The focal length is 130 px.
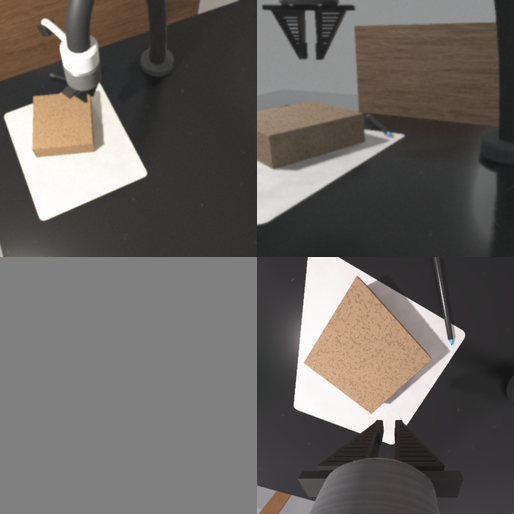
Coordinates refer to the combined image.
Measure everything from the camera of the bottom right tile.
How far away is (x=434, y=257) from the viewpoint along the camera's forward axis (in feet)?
0.571

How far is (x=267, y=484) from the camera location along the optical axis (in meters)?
0.520

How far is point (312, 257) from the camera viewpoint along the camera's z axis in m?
0.210

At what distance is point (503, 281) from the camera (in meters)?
0.172

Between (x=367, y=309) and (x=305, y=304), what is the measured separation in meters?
0.122

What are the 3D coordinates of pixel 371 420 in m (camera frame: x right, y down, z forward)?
(-0.027, 0.088, 0.316)

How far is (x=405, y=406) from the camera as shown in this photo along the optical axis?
11.16 inches

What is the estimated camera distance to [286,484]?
0.505 metres

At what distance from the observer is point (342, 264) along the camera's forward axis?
205mm

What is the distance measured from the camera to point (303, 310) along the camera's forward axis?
241 millimetres

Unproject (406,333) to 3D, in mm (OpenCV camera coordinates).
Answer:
(33, -71, 183)

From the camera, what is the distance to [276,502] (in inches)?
67.77

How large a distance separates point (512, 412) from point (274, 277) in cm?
49.3

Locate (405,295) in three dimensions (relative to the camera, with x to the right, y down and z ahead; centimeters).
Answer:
(3.5, -13.5, 20.4)
